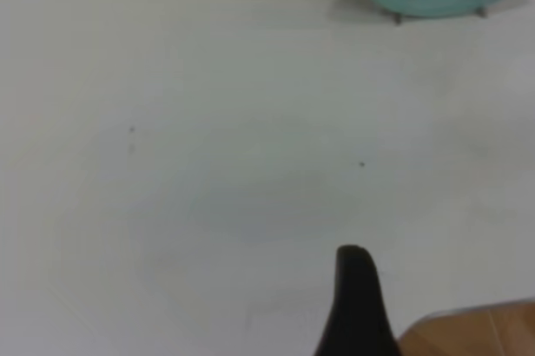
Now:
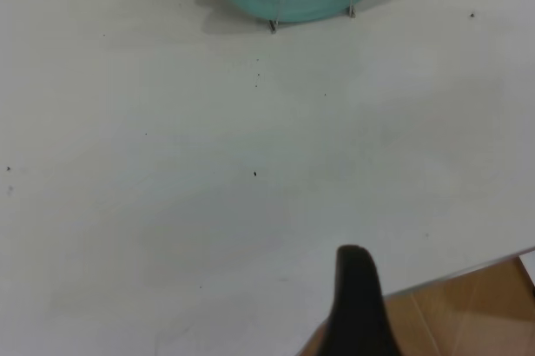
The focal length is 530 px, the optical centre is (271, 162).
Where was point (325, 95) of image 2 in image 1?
[445, 93]
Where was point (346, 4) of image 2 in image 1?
[479, 4]
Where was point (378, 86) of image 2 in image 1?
[503, 91]
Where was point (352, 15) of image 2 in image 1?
[483, 15]
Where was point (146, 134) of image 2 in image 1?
[262, 112]
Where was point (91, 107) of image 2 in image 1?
[215, 80]
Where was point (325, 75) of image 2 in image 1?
[447, 73]
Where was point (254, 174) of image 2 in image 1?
[364, 164]
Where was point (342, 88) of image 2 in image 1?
[464, 88]
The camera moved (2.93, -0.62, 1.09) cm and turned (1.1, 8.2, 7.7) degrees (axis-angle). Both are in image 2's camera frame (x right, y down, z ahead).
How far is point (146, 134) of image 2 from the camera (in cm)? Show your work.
Same point in image 1: (262, 112)
Lens distortion: small
With the camera's turn undone = (262, 112) rotated by (-1.1, -8.2, -7.7) degrees = (180, 128)
Parallax in x = 180 - 146 = 34 px
Pixels from centre = 180 - 271 = -91 px
Depth = (focal length · move right - pixels from centre · move ahead) / parallax = (530 · 2.93 - (-91) · 1.09) / 34 = (1552.9 - (-99.19)) / 34 = 1652.09 / 34 = 48.6 cm
